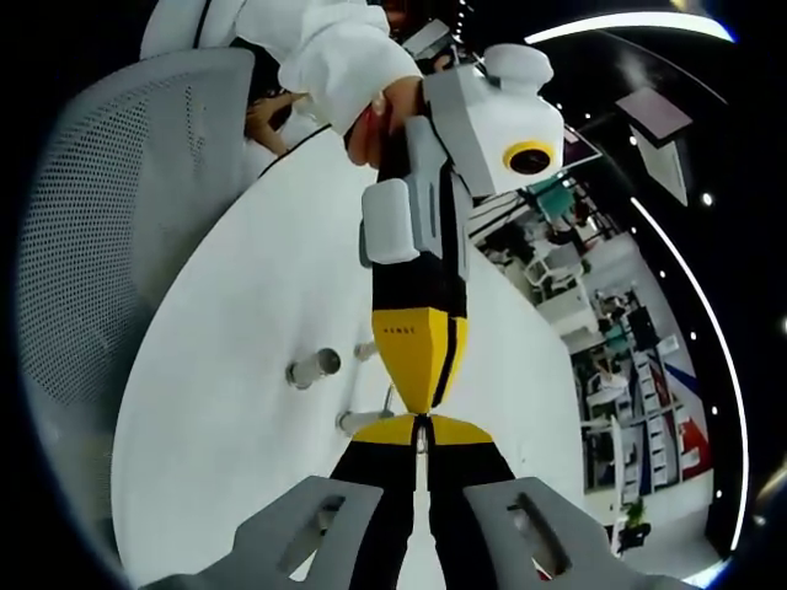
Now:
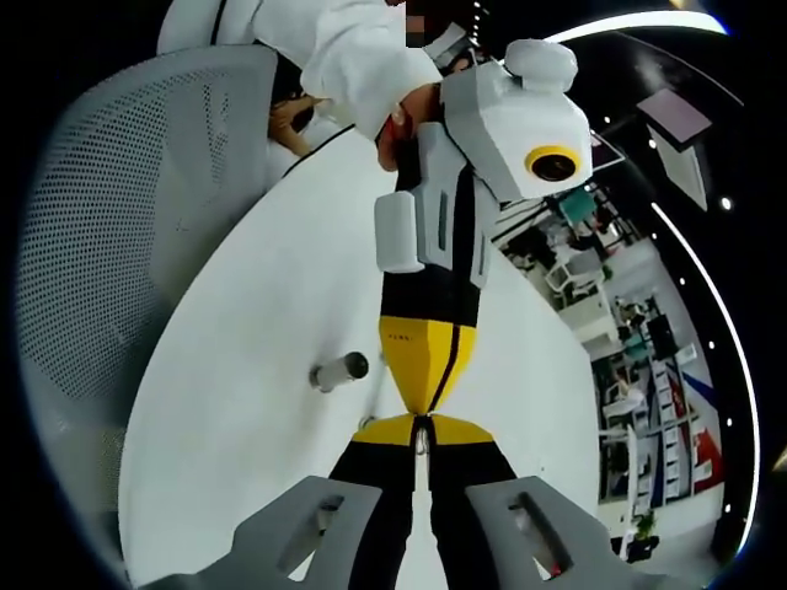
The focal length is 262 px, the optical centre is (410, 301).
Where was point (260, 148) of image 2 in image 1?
[236, 149]
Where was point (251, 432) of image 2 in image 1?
[232, 430]
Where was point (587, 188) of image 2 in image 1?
[565, 184]
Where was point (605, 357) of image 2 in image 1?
[585, 349]
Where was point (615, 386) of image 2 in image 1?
[597, 376]
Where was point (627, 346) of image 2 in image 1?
[608, 338]
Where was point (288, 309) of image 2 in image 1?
[264, 307]
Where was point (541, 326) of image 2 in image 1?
[518, 320]
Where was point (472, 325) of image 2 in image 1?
moved
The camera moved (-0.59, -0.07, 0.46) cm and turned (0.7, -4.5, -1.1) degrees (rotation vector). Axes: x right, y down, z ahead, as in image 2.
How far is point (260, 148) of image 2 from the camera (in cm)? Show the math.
In image 1: (236, 149)
Lens distortion: too large to triangulate
Estimated depth ≈ 20.4 cm
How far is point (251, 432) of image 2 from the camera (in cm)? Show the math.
In image 1: (232, 430)
Lens distortion: too large to triangulate
Estimated depth ≈ 15.4 cm
